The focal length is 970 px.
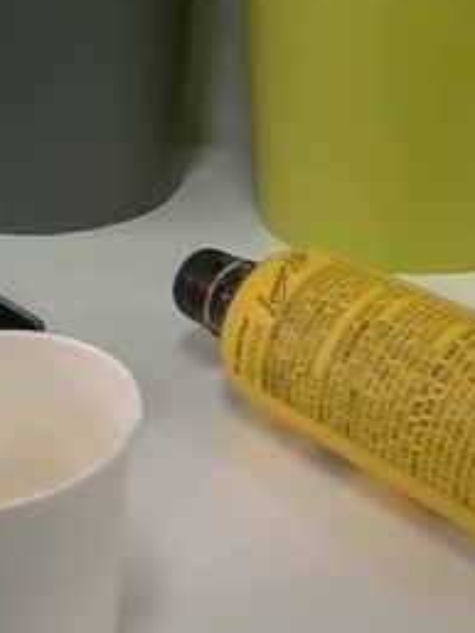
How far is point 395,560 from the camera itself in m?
0.295

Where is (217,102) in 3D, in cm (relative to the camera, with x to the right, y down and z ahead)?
(-1.2, -13.6, 61.4)

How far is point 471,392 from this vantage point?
27.7 cm

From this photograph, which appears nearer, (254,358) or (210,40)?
(254,358)

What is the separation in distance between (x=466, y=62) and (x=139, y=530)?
24.9cm

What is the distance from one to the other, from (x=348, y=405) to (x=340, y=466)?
0.042 meters

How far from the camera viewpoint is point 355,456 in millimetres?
312

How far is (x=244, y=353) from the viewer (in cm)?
33.6

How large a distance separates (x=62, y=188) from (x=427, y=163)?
184mm

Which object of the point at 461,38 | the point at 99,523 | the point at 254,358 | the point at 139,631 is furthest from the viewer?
the point at 461,38

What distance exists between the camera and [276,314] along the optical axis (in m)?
0.327

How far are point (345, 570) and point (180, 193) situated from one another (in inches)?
12.55

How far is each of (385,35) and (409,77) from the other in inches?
0.86

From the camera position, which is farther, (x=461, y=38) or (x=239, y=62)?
(x=239, y=62)

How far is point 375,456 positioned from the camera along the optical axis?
0.991 ft

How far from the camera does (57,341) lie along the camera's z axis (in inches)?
9.65

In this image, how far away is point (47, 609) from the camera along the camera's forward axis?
0.212m

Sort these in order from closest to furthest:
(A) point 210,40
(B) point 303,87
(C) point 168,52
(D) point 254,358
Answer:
1. (D) point 254,358
2. (B) point 303,87
3. (C) point 168,52
4. (A) point 210,40

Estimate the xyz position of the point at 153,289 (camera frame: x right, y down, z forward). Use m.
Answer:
(-0.038, -0.013, 0.456)

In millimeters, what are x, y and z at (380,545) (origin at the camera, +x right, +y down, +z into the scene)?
(45, 72, 301)

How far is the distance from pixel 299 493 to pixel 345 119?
196 millimetres

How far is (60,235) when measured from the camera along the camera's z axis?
0.510 meters
